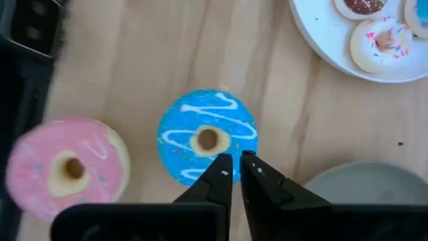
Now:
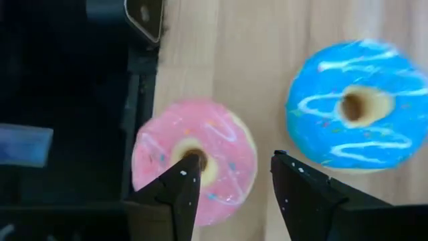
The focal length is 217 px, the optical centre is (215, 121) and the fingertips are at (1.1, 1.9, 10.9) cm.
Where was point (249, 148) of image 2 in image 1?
[120, 165]
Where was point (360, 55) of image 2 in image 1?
[211, 104]
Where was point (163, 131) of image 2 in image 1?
[43, 144]
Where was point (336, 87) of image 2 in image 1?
[191, 125]
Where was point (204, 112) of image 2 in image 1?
[84, 131]
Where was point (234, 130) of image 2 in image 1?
[107, 149]
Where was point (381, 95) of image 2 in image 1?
[224, 134]
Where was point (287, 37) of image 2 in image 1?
[173, 72]
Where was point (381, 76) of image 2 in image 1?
[224, 121]
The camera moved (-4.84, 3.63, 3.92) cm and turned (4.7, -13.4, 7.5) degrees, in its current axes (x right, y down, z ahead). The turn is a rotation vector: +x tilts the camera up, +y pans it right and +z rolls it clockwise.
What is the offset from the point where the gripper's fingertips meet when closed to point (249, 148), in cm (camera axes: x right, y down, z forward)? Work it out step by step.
Match in image 1: (120, 165)
Lens distortion: small
Corrected for the turn = (120, 165) rotated by (-4.7, 13.4, -7.5) degrees = (182, 189)
Parallax in x = 182 - 249 = -67 px
Pixels from centre = 182 - 215 = -33 px
Depth = (focal length · move right - pixels from centre · move ahead) / parallax = (217 · (-4.84) - (-33) · 3.92) / (-67) = (-1050.28 - (-129.36)) / (-67) = -920.92 / (-67) = 13.7 cm
Right of the camera = (x - centre x) · depth / focal length = (249 - 215) · 13.7 / 217 = 2.1 cm
Down from the camera = (y - centre y) · depth / focal length = (148 - 121) · 13.7 / 217 = 1.7 cm
From the fingertips = (right, down, depth) - fingertips = (2.1, 1.7, 13.7) - (1.1, 1.9, 10.9) = (1.0, -0.2, 2.8) cm
Between the fingers? no
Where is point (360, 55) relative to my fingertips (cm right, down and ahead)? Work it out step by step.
Match in image 1: (211, 104)
Lens distortion: small
Corrected for the turn = (211, 104) rotated by (-4.7, 13.4, -7.5) degrees = (261, 119)
Parallax in x = 261 - 360 = -99 px
Pixels from centre = 261 - 215 = 46 px
Depth = (focal length · move right - pixels from centre · move ahead) / parallax = (217 · (-4.84) - 46 · 3.92) / (-99) = (-1050.28 - 180.32) / (-99) = -1230.6 / (-99) = 12.4 cm
Right of the camera = (x - centre x) · depth / focal length = (360 - 215) · 12.4 / 217 = 8.3 cm
Down from the camera = (y - centre y) · depth / focal length = (55 - 121) · 12.4 / 217 = -3.8 cm
From the fingertips = (right, down, depth) - fingertips = (8.3, -3.8, 12.4) - (1.1, 1.9, 10.9) = (7.2, -5.7, 1.5) cm
Between the fingers? no
